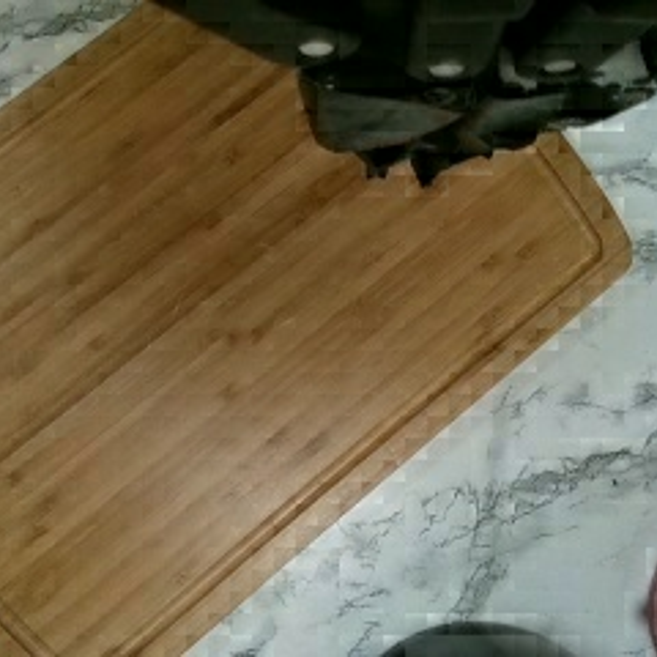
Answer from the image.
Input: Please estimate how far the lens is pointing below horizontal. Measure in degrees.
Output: 78 deg.
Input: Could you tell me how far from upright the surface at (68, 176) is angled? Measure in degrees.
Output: 88 deg.
